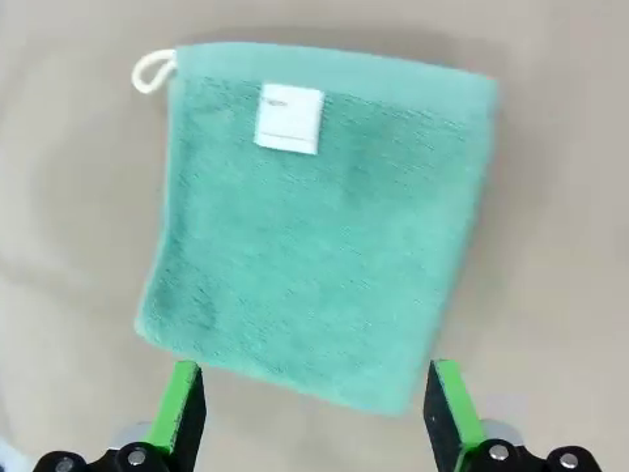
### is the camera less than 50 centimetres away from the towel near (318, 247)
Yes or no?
yes

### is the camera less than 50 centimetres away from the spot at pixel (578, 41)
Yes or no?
yes

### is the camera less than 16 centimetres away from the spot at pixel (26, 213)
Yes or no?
no

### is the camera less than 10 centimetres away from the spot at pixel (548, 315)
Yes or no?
no

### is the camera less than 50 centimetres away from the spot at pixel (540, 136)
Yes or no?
yes

